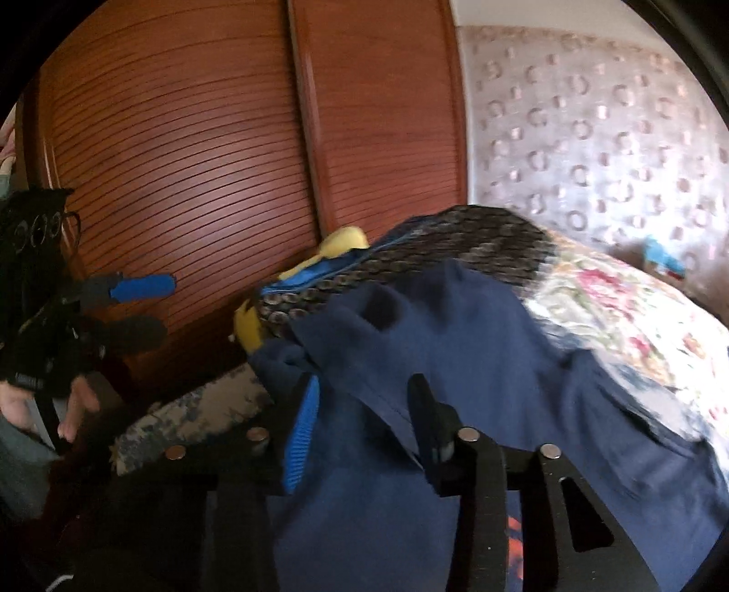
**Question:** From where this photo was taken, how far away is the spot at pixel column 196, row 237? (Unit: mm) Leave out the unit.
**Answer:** 570

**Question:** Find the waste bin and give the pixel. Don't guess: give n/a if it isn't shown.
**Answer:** n/a

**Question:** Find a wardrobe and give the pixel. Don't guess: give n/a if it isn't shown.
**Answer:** column 191, row 136

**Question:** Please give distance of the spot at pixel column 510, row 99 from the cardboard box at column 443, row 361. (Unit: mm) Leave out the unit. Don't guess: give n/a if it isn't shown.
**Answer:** n/a

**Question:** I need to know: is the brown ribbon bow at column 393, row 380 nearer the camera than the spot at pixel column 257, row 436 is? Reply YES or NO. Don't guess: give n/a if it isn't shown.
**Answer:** n/a

